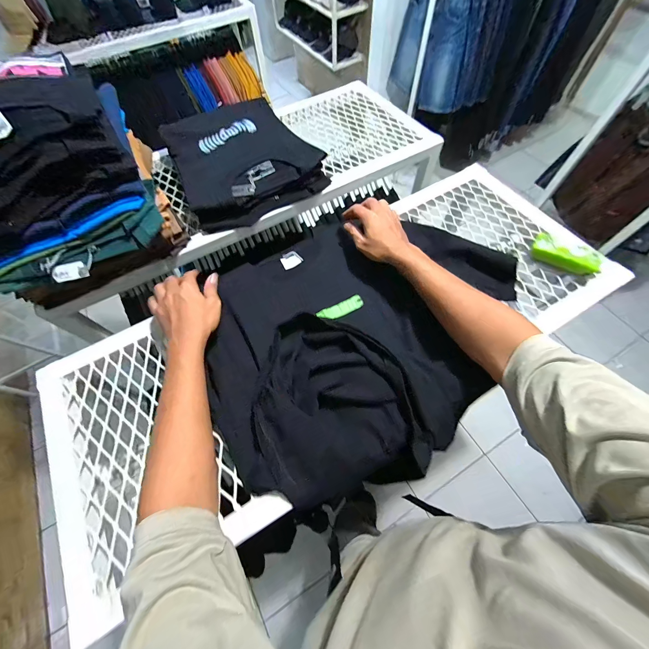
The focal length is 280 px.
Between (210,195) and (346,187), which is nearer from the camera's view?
(210,195)

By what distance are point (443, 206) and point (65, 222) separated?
2.320 ft

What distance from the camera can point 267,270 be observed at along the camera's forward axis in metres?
0.550

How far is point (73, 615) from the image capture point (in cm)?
32.8

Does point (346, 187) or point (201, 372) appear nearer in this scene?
point (201, 372)

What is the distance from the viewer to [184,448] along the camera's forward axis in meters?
0.312

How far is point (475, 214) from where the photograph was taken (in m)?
0.605

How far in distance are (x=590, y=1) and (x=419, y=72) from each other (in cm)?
103.8

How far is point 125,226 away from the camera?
0.480 metres

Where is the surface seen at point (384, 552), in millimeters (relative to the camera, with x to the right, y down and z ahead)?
(80, 302, 369)

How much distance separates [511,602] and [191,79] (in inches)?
77.77

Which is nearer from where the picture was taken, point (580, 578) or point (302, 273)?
point (580, 578)

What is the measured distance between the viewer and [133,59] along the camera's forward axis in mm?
1270

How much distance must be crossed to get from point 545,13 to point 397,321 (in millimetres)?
2153

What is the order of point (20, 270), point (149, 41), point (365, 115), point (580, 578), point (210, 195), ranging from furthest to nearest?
point (149, 41) > point (365, 115) > point (210, 195) > point (20, 270) > point (580, 578)

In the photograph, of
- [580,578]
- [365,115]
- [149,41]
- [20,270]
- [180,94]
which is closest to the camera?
[580,578]

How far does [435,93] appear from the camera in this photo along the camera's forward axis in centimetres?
163.3

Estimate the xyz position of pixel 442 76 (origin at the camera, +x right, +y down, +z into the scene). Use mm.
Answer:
(654, -1382, 1549)

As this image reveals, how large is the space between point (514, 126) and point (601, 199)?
129.7cm

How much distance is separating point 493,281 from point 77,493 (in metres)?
0.730

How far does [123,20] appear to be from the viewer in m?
1.165

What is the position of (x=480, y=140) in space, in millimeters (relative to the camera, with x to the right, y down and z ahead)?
(1122, -1322, 2000)

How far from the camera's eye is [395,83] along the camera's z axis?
5.876ft
